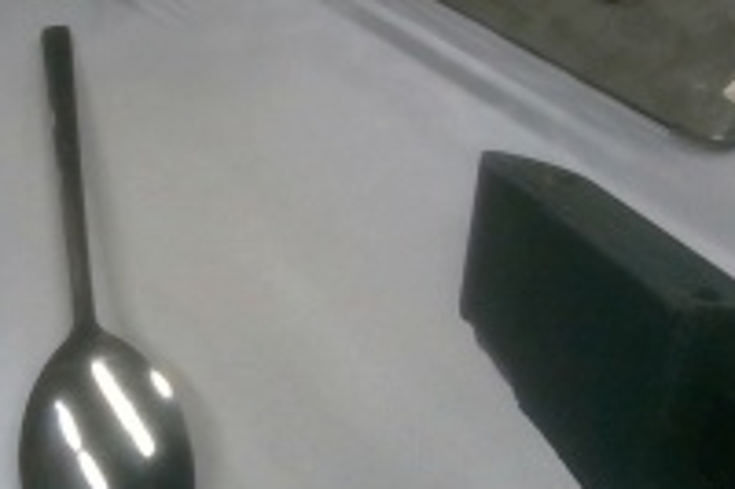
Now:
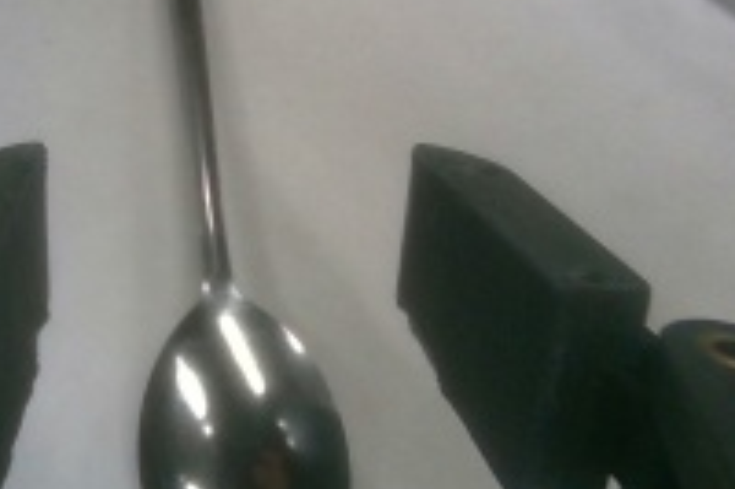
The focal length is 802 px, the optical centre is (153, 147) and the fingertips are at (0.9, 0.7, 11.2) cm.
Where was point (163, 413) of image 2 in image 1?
[41, 447]
